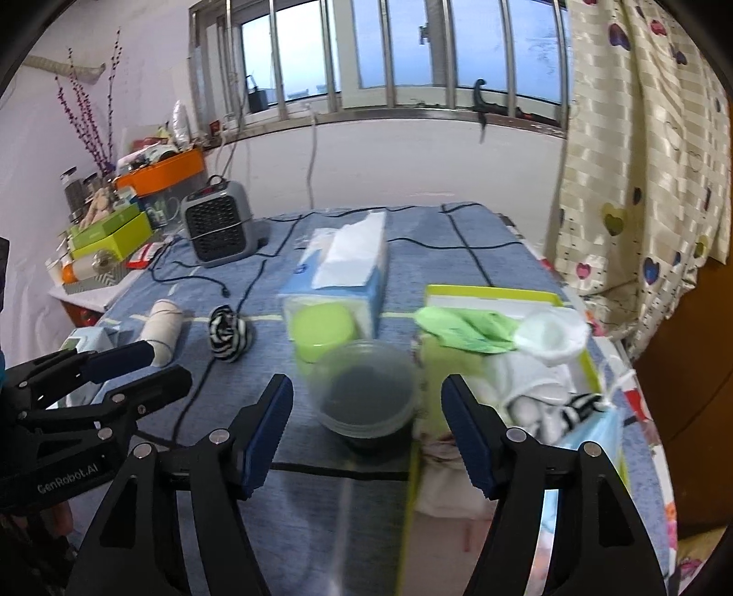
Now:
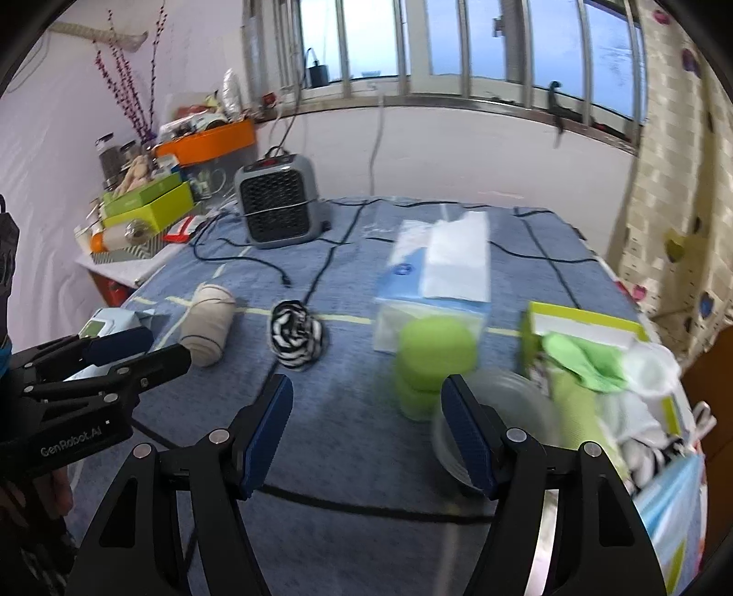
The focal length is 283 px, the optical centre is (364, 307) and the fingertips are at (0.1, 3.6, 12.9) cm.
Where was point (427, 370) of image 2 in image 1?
[310, 346]
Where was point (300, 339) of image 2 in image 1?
[229, 335]
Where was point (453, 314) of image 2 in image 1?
[339, 300]
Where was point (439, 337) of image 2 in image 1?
[321, 319]
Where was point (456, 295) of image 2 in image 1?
[338, 284]
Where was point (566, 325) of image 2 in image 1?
[467, 302]
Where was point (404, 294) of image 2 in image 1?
[300, 288]
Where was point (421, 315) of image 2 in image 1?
[314, 304]
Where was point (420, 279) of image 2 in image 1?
[314, 275]
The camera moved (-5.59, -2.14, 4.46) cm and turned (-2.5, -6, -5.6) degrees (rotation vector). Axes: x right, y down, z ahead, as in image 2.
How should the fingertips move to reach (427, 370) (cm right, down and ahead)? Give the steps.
Same point in image 1: (310, 346)
Lens distortion: small
Corrected for the turn = (310, 346) rotated by (2.5, 6, 5.6) degrees = (337, 329)
Disparity in x = 337 - 427 = -90 px
Pixels from centre = 337 - 364 = -27 px
Depth = (focal length * move right - pixels from centre * move ahead) / disparity = (283 * (-5.59) - (-27) * 4.46) / (-90) = (-1581.97 - (-120.42)) / (-90) = -1461.55 / (-90) = 16.2 cm
Right of the camera = (x - centre x) * depth / focal length = (427 - 364) * 16.2 / 283 = 3.6 cm
Down from the camera = (y - centre y) * depth / focal length = (370 - 307) * 16.2 / 283 = 3.6 cm
From the fingertips = (right, down, depth) - fingertips = (3.6, 3.6, 16.2) - (0.1, 3.6, 12.9) = (3.5, 0.0, 3.3) cm
Between the fingers? no
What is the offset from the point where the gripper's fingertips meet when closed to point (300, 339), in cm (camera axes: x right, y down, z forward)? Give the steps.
Same point in image 1: (229, 335)
Lens distortion: too large to triangulate
Estimated depth ~ 22.3 cm
Right of the camera = (x - centre x) * depth / focal length = (300 - 364) * 22.3 / 283 = -5.0 cm
Down from the camera = (y - centre y) * depth / focal length = (339 - 307) * 22.3 / 283 = 2.5 cm
From the fingertips = (right, down, depth) - fingertips = (-5.0, 2.5, 22.3) - (0.1, 3.6, 12.9) = (-5.1, -1.1, 9.4) cm
Between the fingers? no
